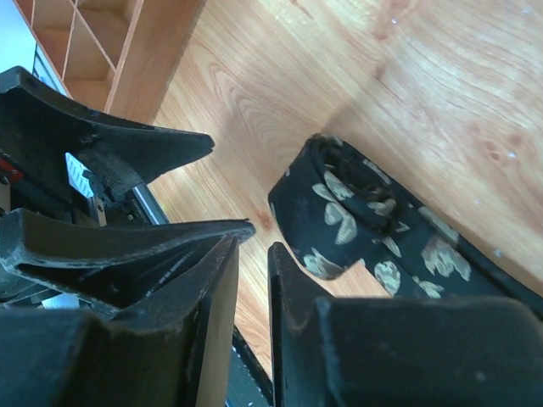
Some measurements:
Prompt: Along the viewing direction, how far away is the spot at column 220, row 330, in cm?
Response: 9.7 cm.

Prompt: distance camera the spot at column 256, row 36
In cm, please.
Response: 25.8 cm.

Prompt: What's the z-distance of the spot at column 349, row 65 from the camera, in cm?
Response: 21.8 cm.

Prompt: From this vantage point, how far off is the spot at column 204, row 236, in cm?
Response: 19.0 cm.

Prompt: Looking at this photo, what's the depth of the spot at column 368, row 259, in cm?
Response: 23.1 cm.

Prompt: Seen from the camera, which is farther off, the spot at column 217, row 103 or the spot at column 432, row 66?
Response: The spot at column 217, row 103.

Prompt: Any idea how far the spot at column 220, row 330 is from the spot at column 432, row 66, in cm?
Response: 17.1 cm.

